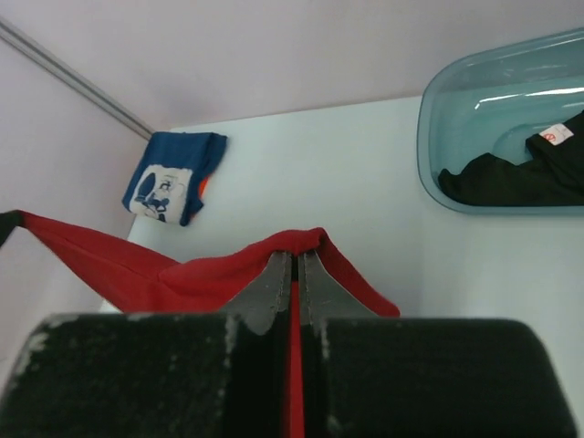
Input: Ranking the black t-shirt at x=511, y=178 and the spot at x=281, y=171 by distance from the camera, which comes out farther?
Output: spot at x=281, y=171
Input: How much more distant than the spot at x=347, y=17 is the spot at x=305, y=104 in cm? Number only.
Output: 17.1
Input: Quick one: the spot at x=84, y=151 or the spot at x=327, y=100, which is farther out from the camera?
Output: spot at x=84, y=151
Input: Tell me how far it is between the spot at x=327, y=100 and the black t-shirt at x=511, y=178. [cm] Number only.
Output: 31.2
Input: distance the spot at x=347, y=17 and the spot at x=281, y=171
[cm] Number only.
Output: 35.3
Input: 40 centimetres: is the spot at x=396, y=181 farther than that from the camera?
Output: Yes.
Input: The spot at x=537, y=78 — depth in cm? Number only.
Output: 46.7
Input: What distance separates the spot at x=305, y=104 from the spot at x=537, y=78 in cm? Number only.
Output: 35.1
